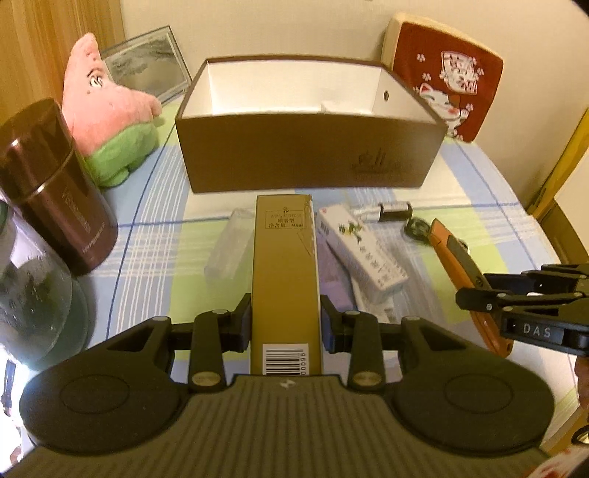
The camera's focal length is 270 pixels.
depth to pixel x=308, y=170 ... 345 millimeters
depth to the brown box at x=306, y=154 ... 322 millimeters
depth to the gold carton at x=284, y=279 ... 139 millimeters
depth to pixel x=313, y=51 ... 574 millimeters
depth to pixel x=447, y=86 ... 419 millimeters
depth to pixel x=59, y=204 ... 201 millimeters
